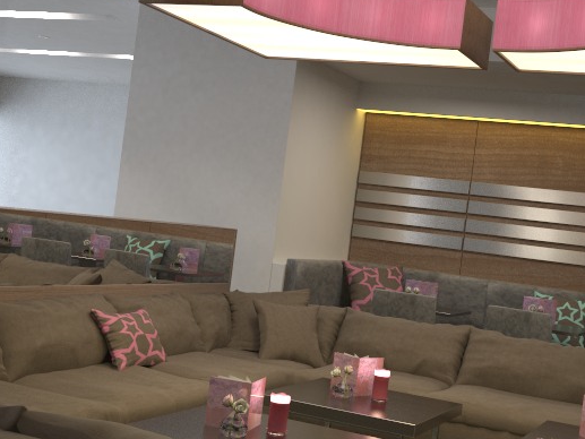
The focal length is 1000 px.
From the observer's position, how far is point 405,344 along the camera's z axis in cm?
509

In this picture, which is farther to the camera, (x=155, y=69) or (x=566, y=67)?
(x=155, y=69)

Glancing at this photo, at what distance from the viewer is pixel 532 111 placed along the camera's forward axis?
22.5 feet

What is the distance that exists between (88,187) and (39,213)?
841cm

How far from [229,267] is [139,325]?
157 cm

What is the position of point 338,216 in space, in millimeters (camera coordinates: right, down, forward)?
(342, -21, 7340)

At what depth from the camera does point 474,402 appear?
447 cm

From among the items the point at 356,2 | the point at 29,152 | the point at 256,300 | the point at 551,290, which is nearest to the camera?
the point at 356,2

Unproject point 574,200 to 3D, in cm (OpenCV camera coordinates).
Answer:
(195, -13, 687)

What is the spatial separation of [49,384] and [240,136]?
10.2ft

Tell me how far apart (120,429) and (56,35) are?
7674mm

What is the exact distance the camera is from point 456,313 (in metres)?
6.16

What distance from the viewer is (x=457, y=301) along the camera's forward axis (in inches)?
277

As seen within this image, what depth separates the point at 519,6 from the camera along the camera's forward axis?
4043mm

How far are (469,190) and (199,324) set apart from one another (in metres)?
2.85

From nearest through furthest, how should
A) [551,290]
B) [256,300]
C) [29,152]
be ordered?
[256,300], [551,290], [29,152]

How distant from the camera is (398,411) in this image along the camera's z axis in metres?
3.91

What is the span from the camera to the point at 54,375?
12.8ft

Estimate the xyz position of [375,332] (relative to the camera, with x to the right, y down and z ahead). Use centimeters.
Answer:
(43, 58, 518)

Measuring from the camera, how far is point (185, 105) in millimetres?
6759

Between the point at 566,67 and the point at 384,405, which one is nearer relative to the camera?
the point at 384,405

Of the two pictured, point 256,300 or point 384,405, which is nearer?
point 384,405

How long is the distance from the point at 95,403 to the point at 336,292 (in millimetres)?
3647
